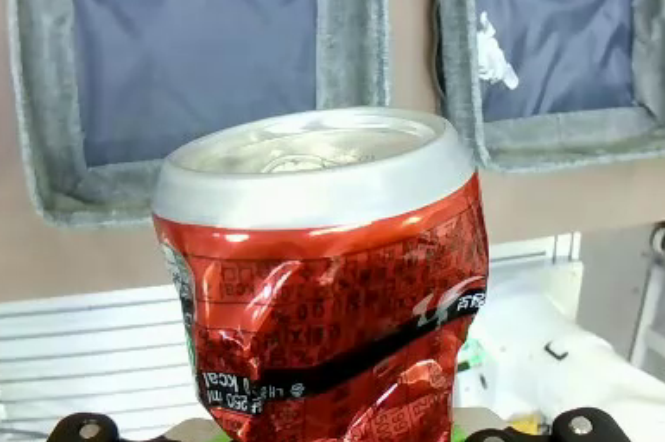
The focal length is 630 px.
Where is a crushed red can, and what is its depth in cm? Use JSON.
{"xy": [323, 323], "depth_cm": 10.3}
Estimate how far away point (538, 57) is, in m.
0.59
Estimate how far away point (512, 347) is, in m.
0.75
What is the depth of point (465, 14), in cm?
49.8
